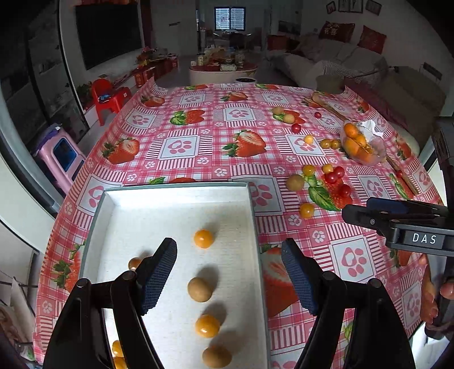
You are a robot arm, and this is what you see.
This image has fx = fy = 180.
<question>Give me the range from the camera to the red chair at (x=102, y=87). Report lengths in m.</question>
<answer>1.288 m</answer>
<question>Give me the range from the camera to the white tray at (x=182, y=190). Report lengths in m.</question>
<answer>0.219 m</answer>
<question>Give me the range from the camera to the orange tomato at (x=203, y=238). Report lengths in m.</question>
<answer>0.187 m</answer>
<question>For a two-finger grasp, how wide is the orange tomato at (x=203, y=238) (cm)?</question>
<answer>2.2 cm</answer>
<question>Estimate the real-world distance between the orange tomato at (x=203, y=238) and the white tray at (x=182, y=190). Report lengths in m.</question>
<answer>0.070 m</answer>
